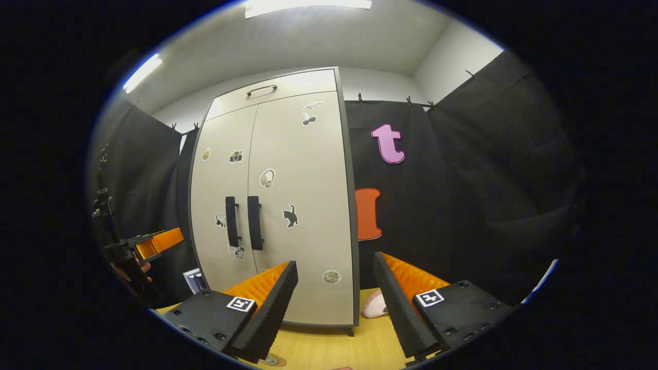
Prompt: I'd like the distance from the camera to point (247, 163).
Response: The camera sees point (247, 163) at a depth of 39.5 cm.

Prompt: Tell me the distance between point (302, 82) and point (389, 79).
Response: From point (302, 82) to point (389, 79) it is 163.1 cm.

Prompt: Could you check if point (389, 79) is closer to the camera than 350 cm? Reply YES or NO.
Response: YES

